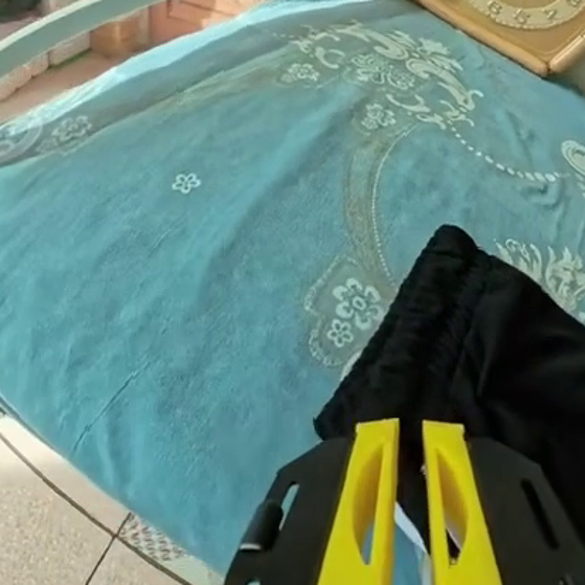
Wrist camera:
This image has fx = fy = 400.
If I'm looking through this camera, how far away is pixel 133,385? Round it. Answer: 30 cm.
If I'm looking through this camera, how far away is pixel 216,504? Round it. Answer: 26 cm.
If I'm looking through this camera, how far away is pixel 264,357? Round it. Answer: 32 cm.
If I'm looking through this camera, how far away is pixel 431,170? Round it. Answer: 50 cm.
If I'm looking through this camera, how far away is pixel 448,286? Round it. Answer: 32 cm.
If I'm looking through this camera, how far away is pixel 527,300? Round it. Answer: 32 cm.
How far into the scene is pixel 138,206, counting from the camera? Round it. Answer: 40 cm.
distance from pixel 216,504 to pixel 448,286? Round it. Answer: 25 cm.
